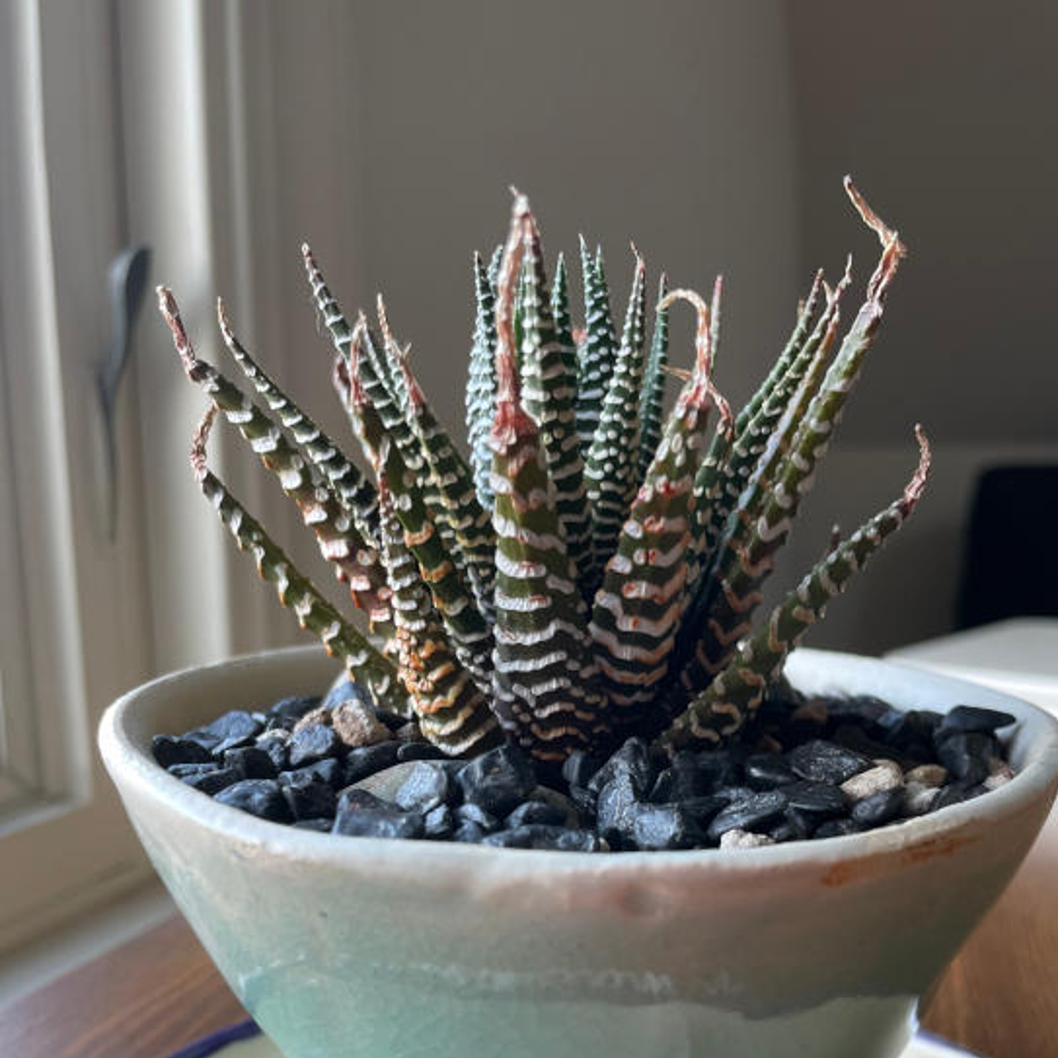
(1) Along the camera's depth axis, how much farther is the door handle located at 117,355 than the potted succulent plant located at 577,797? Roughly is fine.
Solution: 39 cm.
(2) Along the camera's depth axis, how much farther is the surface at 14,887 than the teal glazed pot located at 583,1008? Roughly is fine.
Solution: 41 cm.
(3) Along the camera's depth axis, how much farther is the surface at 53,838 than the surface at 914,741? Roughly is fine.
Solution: 36 cm.
